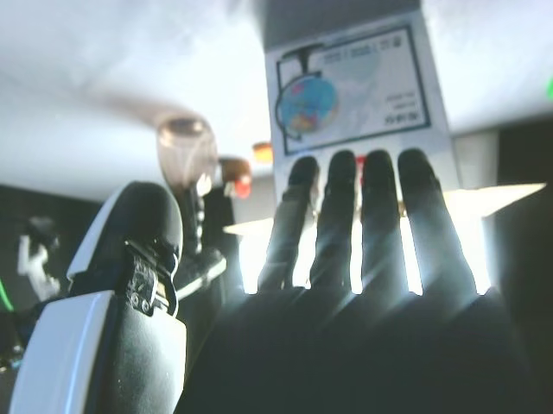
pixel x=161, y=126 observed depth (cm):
35.7
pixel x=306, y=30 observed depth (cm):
23.1
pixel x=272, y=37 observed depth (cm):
23.7
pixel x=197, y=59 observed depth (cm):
25.9
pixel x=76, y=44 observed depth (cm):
23.4
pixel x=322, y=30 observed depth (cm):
23.1
